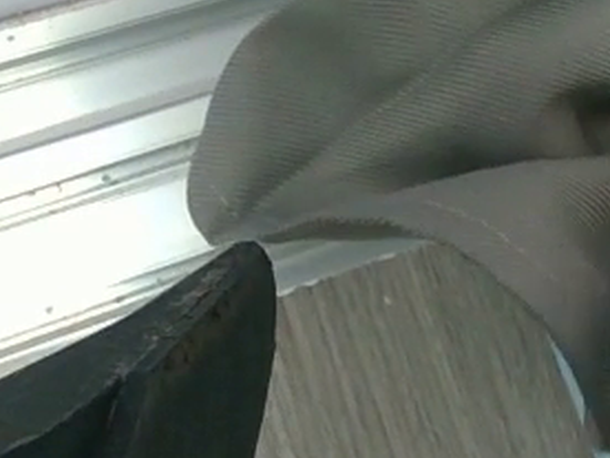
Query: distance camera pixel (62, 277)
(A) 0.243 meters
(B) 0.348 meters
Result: A
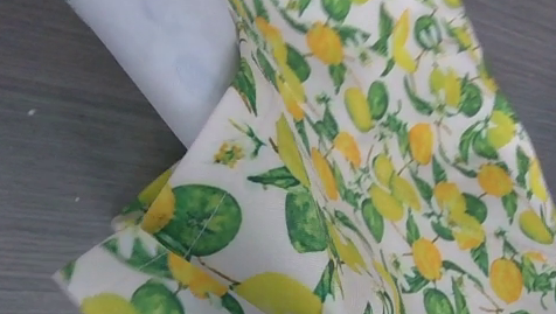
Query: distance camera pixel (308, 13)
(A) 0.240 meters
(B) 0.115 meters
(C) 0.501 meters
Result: A
